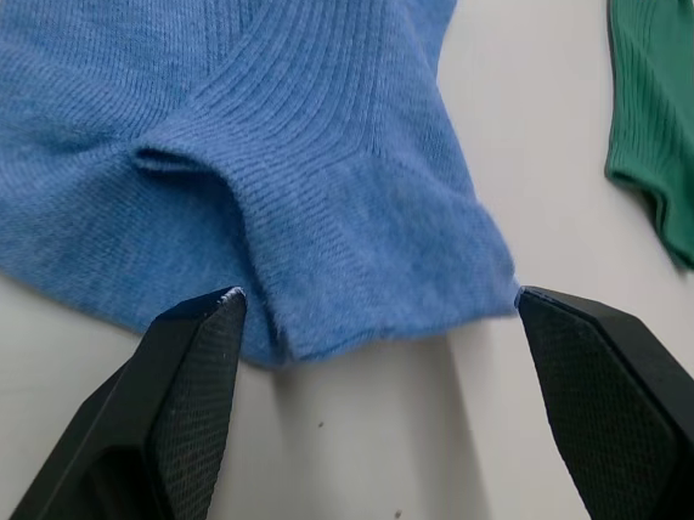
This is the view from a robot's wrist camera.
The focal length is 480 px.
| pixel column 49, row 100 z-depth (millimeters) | 93 |
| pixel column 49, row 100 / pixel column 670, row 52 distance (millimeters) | 317 |
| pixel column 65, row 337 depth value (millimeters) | 88 |
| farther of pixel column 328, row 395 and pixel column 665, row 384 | pixel column 328, row 395 |
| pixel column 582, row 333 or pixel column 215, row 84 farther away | pixel column 215, row 84 |
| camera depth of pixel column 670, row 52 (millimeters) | 271 |
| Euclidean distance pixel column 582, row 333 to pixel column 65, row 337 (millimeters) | 92 |
